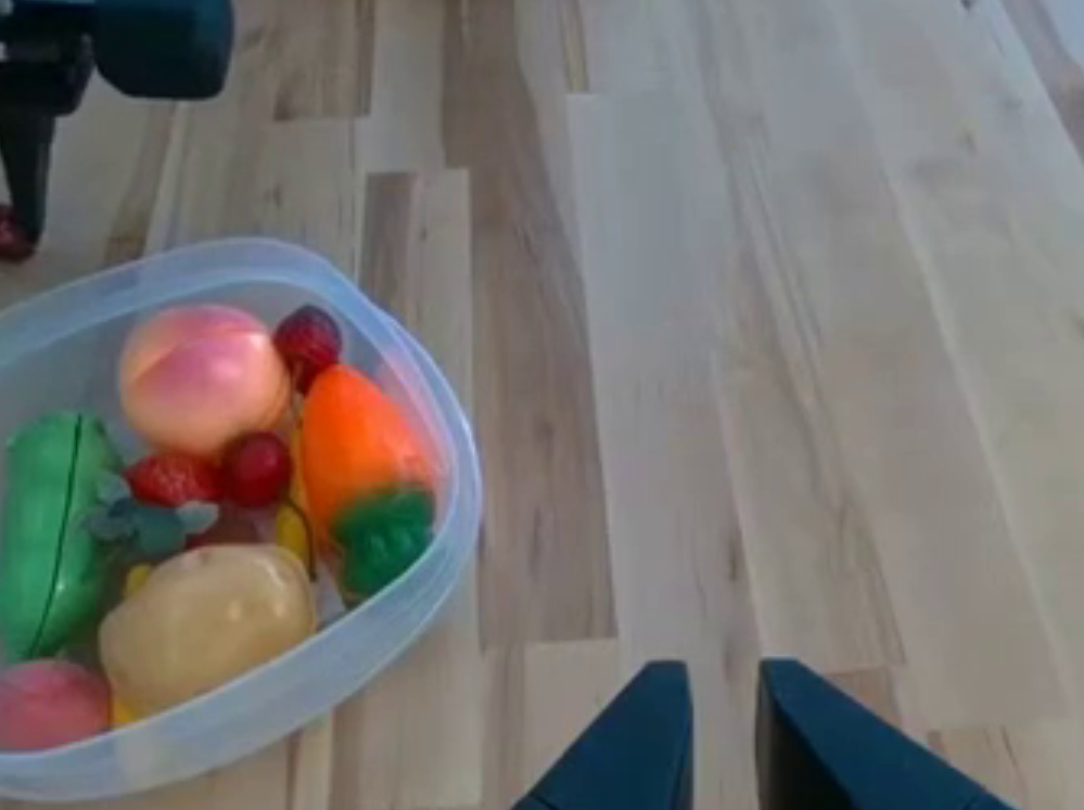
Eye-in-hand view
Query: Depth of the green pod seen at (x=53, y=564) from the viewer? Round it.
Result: Depth: 31 cm.
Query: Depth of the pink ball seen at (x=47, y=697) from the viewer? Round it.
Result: Depth: 29 cm.
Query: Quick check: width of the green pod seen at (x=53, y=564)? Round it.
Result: It measures about 3 cm.
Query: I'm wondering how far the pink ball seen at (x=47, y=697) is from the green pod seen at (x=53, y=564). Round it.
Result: It comes to 4 cm.
